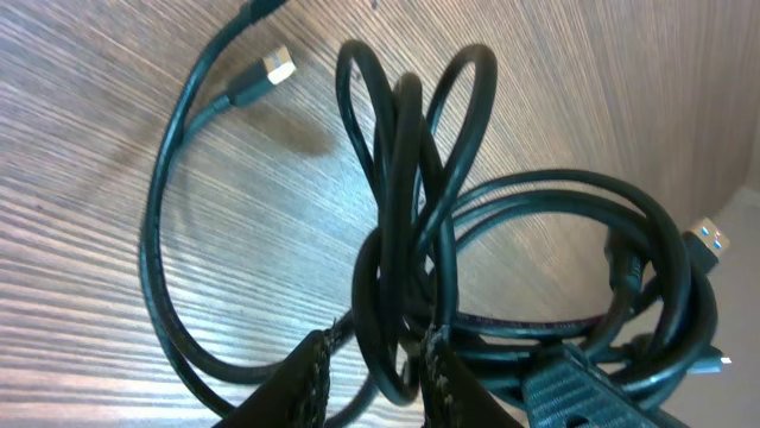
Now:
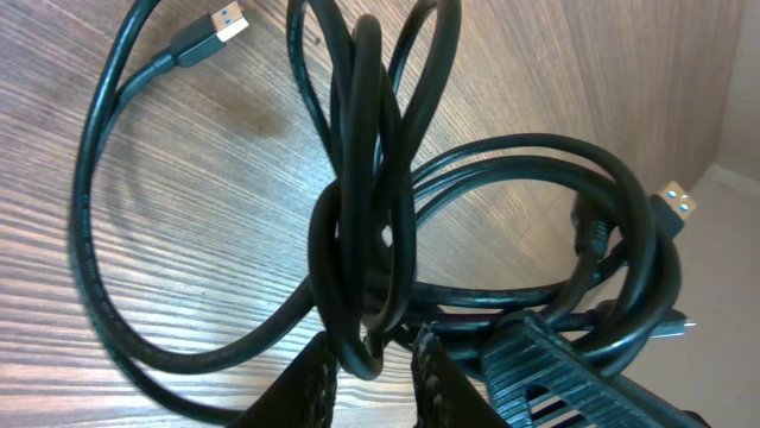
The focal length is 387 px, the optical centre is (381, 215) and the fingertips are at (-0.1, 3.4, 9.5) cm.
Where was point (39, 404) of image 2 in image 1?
[89, 413]
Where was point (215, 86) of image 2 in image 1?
[264, 119]
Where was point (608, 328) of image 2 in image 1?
[646, 363]
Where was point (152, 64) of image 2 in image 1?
[212, 106]
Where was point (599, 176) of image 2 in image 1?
[631, 212]
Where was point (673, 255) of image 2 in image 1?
[708, 292]
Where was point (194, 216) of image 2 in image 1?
[237, 239]
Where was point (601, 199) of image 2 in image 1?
[635, 235]
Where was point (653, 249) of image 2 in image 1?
[688, 286]
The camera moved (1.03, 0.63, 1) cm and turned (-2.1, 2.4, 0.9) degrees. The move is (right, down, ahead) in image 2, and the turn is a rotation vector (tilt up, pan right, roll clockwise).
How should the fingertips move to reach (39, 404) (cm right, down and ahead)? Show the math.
Match in image 1: (89, 413)
Lens distortion: small
With the camera's turn undone = (89, 413) rotated by (2.1, -2.4, -0.9) degrees = (72, 406)
Disparity in x = 72 − 39 = 33 px
Pixels from centre = 72 − 381 = -309 px
Depth = (focal length × move right − pixels from centre × move ahead) ÷ disparity = (387 × 1.03 − (-309) × 1) ÷ 33 = (398.61 − (-309)) ÷ 33 = 707.61 ÷ 33 = 21.4 cm
Right of the camera ≈ -19.1 cm
Down from the camera ≈ 10.7 cm
Offset = (right, down, depth) − fingertips = (-19.1, 10.7, 21.4) − (-0.1, 3.4, 9.5) = (-19.0, 7.3, 11.9) cm
Between the fingers? no
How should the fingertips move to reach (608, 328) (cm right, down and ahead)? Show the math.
Match in image 1: (646, 363)
Lens distortion: small
With the camera's turn undone = (646, 363) rotated by (2.1, -2.4, -0.9) degrees = (622, 339)
Disparity in x = 622 − 608 = 14 px
Pixels from centre = 622 − 381 = 241 px
Depth = (focal length × move right − pixels from centre × move ahead) ÷ disparity = (387 × 1.03 − 241 × 1) ÷ 14 = (398.61 − 241) ÷ 14 = 157.61 ÷ 14 = 11.3 cm
Right of the camera = (x − centre x) × depth ÷ focal length = (608 − 381) × 11.3 ÷ 387 = 6.6 cm
Down from the camera = (y − centre y) × depth ÷ focal length = (328 − 215) × 11.3 ÷ 387 = 3.3 cm
Offset = (right, down, depth) − fingertips = (6.6, 3.3, 11.3) − (-0.1, 3.4, 9.5) = (6.7, -0.1, 1.8) cm
Between the fingers? no
